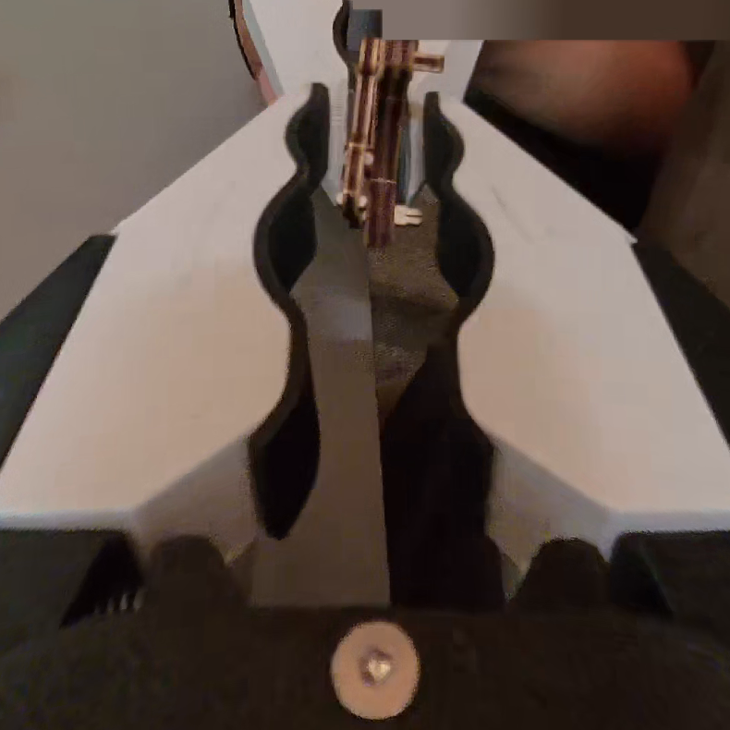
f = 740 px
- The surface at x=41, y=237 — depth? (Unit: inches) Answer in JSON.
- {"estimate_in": 8.9}
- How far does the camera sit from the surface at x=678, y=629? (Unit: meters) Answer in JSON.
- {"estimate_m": 0.059}
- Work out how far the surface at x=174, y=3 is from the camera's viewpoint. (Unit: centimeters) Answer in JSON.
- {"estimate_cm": 35.5}
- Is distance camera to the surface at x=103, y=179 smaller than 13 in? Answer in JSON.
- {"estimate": true}
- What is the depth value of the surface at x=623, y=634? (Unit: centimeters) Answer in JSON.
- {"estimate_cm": 5.9}
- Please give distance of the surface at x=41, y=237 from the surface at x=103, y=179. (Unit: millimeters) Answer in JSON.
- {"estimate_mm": 37}
